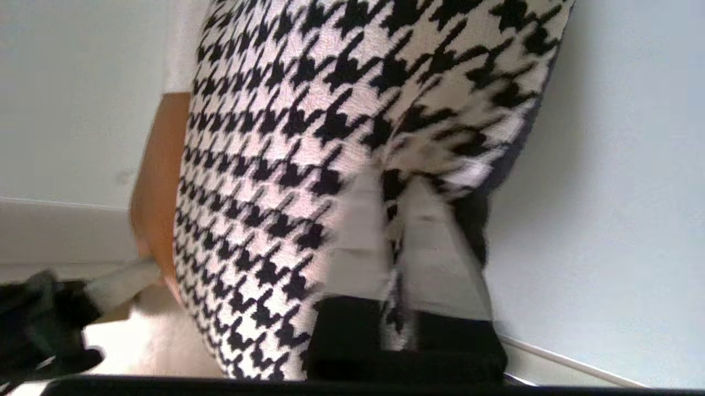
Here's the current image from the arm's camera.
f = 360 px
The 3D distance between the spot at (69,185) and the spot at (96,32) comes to two hundred eighteen millimetres.
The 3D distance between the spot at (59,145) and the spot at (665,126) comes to six hundred forty-six millimetres.
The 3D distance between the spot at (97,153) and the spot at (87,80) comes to one hundred two millimetres.
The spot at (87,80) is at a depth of four hundred eighty-five millimetres.
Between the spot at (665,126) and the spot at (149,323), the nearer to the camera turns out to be the spot at (665,126).
